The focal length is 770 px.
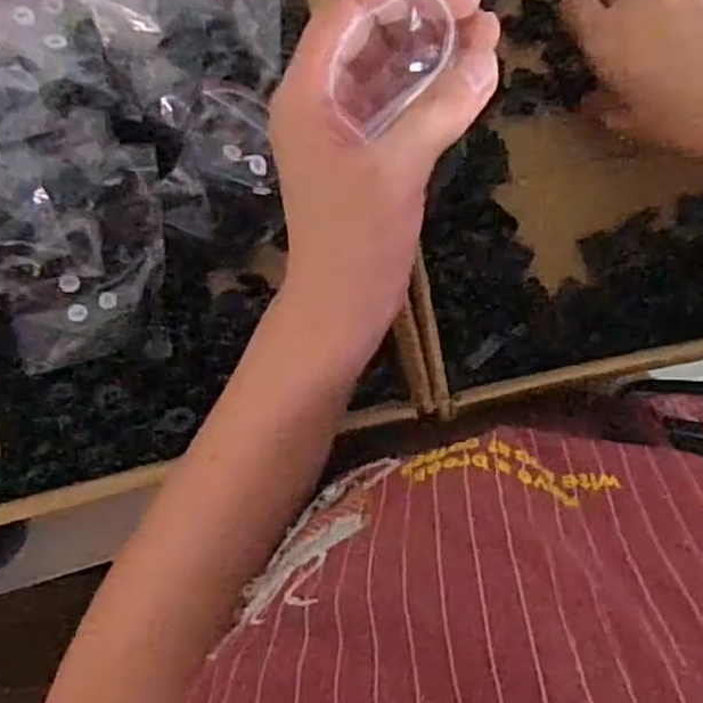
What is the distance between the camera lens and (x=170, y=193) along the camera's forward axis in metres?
0.444

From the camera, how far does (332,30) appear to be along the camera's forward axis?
11.12 inches

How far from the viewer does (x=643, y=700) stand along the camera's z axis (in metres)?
0.184

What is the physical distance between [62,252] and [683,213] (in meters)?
0.359

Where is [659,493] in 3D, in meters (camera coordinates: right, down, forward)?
(0.111, 0.052, 0.271)

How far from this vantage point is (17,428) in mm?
419

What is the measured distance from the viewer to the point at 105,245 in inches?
16.80

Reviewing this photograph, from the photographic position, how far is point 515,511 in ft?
0.813

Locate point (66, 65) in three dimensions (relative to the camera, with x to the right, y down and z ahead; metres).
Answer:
(-0.145, -0.146, 0.406)

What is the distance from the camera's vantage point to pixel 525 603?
21.2 cm

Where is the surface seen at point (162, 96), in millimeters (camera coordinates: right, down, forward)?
(-103, -138, 430)

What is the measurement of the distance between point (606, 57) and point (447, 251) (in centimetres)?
12.8

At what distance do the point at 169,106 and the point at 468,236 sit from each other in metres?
0.183

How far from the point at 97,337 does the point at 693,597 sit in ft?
1.099

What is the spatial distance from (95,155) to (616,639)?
1.134ft

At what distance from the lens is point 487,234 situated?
0.462 metres

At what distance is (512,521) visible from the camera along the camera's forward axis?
241 millimetres

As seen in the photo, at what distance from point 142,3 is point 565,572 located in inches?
14.17
